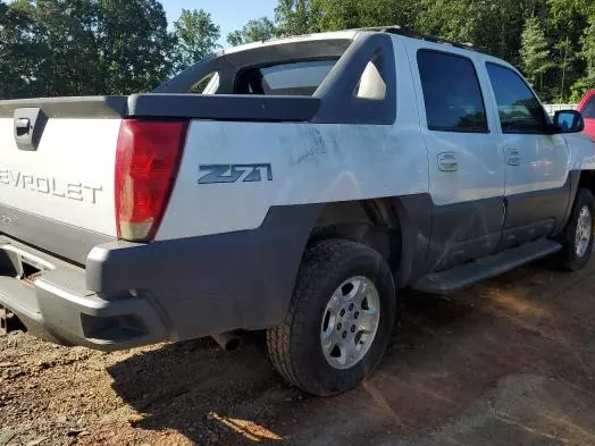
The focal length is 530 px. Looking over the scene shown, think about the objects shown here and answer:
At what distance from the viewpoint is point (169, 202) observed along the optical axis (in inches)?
84.0

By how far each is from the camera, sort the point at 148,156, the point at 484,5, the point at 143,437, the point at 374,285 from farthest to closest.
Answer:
the point at 484,5
the point at 374,285
the point at 143,437
the point at 148,156

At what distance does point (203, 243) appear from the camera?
224 cm

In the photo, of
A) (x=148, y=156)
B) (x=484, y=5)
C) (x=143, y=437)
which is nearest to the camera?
(x=148, y=156)

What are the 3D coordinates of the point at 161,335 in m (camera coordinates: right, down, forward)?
(-0.56, 0.47, 2.21)

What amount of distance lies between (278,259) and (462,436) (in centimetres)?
126

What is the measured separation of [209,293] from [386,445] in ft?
3.71

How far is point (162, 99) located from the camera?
2099mm

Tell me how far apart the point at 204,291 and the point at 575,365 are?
255cm

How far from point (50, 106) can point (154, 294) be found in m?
1.11

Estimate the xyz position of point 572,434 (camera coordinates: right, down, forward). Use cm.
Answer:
(137, 105, 268)

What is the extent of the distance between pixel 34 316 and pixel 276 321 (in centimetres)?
111

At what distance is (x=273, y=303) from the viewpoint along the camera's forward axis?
251 centimetres

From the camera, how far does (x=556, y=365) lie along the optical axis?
3.43m

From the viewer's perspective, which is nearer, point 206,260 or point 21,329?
point 206,260

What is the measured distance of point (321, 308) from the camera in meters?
2.73

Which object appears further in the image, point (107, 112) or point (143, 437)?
point (143, 437)

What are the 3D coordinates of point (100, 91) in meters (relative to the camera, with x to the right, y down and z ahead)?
(-17.53, -11.72, 46.55)

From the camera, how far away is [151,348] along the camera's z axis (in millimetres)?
3531

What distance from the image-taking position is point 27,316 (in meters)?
2.45

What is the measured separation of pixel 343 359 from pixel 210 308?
3.24 ft

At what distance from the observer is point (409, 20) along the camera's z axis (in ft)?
181
